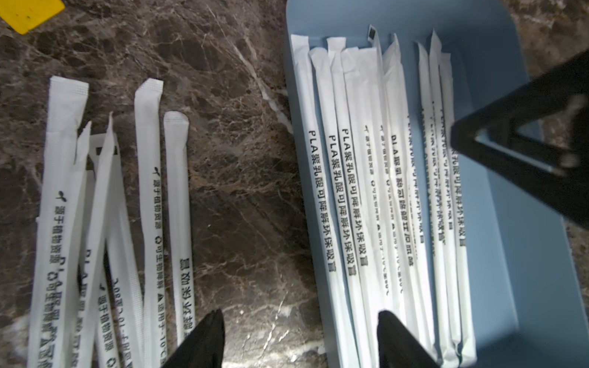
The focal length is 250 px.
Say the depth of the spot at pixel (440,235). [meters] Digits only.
0.185

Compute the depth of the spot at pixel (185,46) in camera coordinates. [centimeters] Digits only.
16.5

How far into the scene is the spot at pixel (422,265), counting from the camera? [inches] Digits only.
7.1

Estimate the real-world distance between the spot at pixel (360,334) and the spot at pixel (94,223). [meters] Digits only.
0.167

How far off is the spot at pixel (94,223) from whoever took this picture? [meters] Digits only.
0.132

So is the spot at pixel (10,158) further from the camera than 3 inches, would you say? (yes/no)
yes

